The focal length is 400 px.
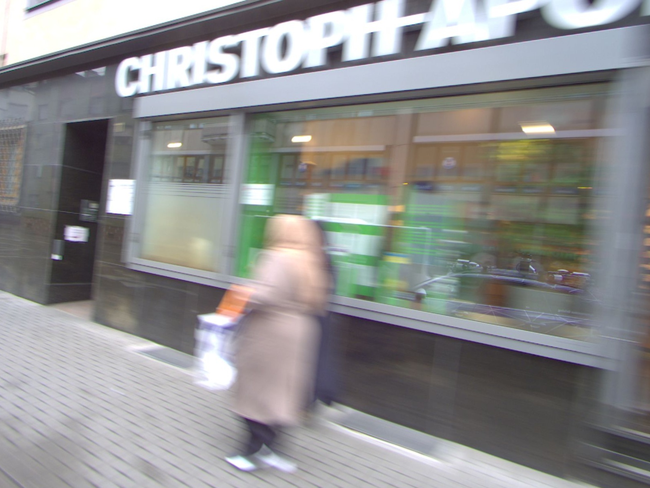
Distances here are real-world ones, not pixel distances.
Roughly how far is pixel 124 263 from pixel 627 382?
5.38 m

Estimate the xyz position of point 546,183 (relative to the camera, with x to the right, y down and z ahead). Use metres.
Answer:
(1.76, -0.46, 3.28)

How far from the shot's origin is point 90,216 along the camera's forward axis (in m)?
6.72

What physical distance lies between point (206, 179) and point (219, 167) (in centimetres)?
61

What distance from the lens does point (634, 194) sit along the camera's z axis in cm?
302

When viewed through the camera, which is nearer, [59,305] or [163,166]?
[163,166]

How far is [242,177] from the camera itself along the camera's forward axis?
4346mm

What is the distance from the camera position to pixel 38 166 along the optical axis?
257 inches

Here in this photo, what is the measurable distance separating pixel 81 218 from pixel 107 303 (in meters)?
1.95

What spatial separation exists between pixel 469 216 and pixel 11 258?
747cm

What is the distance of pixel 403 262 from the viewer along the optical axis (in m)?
4.23

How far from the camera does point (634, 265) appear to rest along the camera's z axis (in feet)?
11.1

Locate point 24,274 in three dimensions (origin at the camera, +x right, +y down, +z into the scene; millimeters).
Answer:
(-5048, 500, 6533)

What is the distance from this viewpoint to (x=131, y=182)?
16.7 ft

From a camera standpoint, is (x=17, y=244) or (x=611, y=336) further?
(x=17, y=244)

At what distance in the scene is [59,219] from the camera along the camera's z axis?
20.6 feet

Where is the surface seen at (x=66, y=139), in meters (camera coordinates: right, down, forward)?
(-4.13, -1.60, 6.28)

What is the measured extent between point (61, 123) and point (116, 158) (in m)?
1.63

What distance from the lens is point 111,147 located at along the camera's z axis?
18.1ft

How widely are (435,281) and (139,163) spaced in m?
3.89

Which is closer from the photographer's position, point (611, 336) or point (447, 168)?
point (611, 336)

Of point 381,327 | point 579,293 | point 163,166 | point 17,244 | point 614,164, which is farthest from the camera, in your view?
point 17,244

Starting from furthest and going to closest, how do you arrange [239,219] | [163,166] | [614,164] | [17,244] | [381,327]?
[17,244], [163,166], [239,219], [381,327], [614,164]
